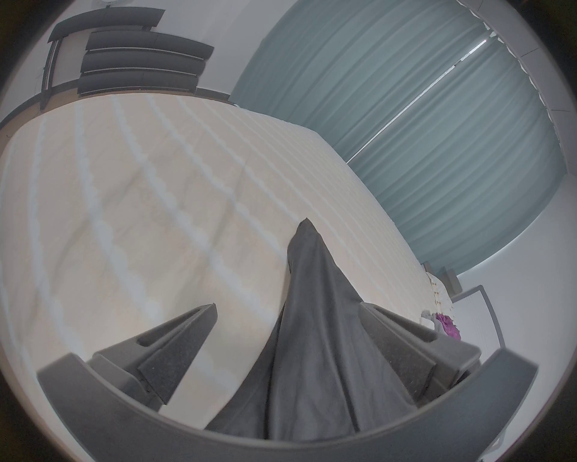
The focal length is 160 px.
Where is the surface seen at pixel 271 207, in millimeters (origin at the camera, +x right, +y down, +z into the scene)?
(-27, -38, 248)

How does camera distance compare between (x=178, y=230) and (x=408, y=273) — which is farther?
(x=408, y=273)

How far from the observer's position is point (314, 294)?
189 millimetres

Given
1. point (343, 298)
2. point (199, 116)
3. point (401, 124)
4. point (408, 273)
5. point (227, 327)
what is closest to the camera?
point (227, 327)

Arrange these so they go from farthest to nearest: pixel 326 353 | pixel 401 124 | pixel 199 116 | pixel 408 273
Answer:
pixel 401 124, pixel 408 273, pixel 199 116, pixel 326 353

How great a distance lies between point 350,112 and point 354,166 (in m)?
0.488

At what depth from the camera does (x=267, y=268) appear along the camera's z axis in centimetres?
18.4

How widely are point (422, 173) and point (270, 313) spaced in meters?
1.549

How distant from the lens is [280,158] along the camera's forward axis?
0.376m

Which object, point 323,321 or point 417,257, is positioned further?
point 417,257

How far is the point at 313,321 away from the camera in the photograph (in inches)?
6.57

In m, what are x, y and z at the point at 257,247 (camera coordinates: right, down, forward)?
(-0.037, 0.021, 0.191)

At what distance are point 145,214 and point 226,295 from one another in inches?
4.60

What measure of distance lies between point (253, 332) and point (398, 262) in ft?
2.244

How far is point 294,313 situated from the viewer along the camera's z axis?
0.533 ft

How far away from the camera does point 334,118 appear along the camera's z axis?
1171 millimetres

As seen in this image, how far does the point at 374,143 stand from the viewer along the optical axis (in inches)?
43.93

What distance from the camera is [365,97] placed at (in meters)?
0.966

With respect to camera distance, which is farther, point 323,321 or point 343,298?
point 343,298

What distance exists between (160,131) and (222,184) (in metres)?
0.150

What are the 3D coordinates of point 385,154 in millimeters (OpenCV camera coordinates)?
(829, -647, 1110)

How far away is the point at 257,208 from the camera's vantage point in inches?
8.97

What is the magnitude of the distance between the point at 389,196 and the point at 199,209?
150.7 centimetres
